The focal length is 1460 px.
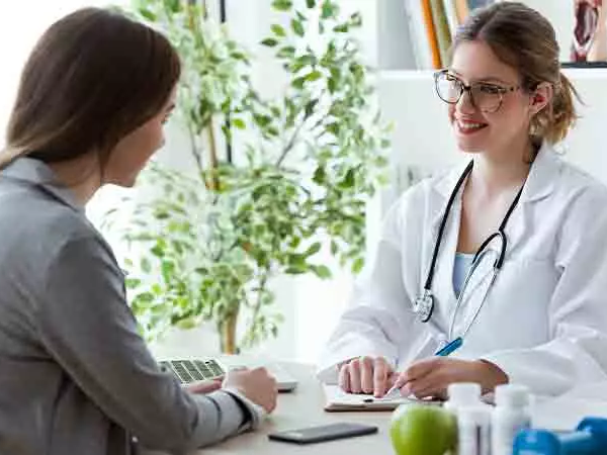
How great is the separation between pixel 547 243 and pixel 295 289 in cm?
210

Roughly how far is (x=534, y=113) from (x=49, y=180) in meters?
1.15

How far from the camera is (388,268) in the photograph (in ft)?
9.39

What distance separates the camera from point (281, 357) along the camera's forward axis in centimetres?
463

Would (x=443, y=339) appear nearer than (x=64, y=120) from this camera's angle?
No

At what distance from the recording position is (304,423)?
221 cm

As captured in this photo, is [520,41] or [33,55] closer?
[33,55]

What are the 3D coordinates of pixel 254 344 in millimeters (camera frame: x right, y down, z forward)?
(-142, 339, 4228)

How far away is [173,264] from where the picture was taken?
157 inches

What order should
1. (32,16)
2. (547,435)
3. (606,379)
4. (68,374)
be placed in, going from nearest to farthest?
1. (547,435)
2. (68,374)
3. (606,379)
4. (32,16)

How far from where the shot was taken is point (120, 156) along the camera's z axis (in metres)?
2.11

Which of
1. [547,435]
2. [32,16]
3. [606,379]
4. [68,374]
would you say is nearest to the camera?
[547,435]

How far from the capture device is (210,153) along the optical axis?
414 centimetres

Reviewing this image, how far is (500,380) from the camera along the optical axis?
2.42 meters

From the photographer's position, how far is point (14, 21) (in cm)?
370

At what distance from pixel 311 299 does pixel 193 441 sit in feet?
8.64

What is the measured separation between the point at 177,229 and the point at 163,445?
77.0 inches

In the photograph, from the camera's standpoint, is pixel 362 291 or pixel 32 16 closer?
pixel 362 291

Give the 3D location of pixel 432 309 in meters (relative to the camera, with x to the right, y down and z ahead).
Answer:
(0.25, 0.16, 2.78)

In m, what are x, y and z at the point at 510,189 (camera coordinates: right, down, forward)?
(0.40, -0.07, 2.80)

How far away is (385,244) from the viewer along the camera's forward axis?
2.89 metres

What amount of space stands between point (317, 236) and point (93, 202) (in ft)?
2.53

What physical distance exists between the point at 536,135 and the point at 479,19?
259 millimetres
